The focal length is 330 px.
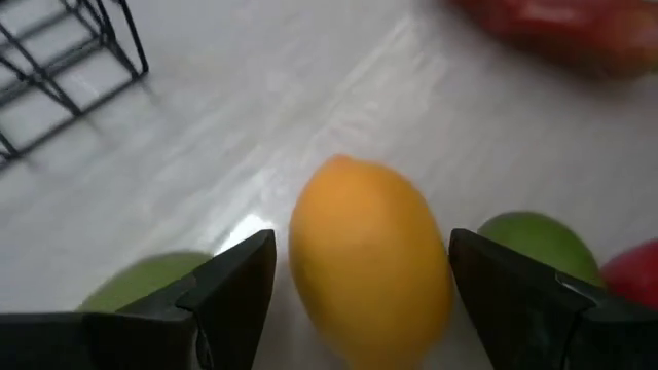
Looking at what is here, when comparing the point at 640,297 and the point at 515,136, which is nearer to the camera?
the point at 640,297

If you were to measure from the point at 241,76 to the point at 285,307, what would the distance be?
0.11 meters

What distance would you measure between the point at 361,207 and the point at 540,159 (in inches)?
4.99

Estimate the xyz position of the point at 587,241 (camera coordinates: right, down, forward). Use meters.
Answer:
(0.126, 0.026, 0.163)

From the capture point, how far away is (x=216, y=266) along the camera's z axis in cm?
7.8

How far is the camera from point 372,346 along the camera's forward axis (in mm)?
96

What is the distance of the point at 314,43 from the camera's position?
180 mm

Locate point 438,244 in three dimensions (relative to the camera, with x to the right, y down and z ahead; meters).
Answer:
(0.033, 0.018, 0.104)

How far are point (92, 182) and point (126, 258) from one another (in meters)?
0.04

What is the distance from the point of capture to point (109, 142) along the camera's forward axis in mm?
149

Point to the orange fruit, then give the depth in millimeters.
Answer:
(369, 269), 94 millimeters

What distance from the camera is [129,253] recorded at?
0.445 feet

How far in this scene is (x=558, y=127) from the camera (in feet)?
0.60

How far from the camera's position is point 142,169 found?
147mm

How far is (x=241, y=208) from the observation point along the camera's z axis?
14.8 cm

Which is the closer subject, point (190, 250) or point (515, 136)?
point (190, 250)

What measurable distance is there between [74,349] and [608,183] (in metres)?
0.22

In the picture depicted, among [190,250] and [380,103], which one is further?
[380,103]
